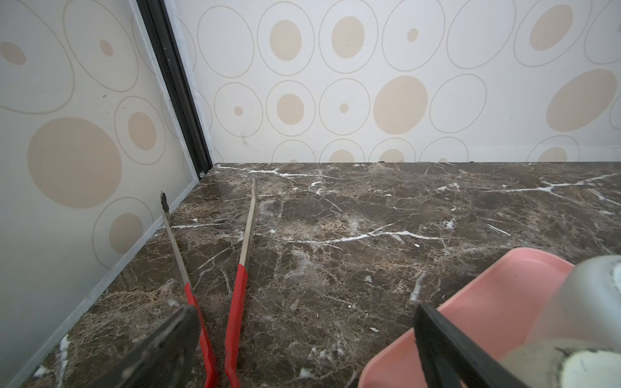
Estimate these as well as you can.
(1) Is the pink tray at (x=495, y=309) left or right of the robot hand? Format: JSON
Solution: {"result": "right"}
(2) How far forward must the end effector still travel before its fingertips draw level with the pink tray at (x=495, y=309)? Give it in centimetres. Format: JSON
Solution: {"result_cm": 7.5}
